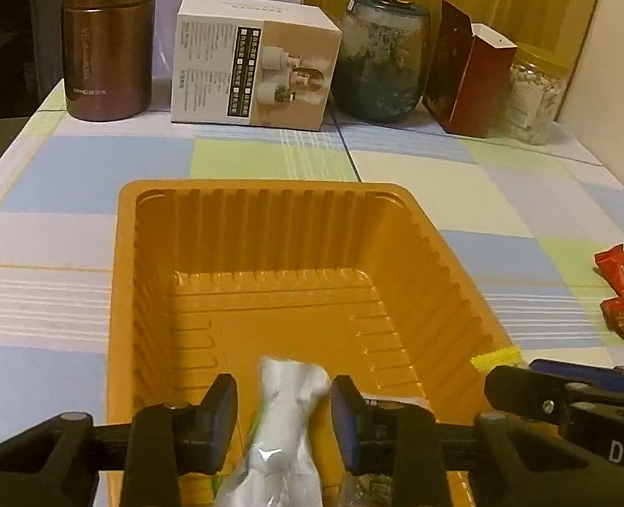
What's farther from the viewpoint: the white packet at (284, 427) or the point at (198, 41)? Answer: The point at (198, 41) lies farther out.
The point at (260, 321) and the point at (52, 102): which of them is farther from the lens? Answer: The point at (52, 102) is further.
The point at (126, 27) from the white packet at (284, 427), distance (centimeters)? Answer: It's about 45.3 centimeters.
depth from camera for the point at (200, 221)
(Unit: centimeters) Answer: The camera is 31.6 centimeters from the point at (200, 221).
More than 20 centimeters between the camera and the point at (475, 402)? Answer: Yes.
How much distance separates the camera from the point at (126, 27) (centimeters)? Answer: 45.3 centimeters, roughly.
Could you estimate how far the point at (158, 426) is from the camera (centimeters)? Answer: The camera is 8.8 centimeters from the point at (158, 426).
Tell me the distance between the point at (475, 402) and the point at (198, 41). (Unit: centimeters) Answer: Around 43.4 centimeters.
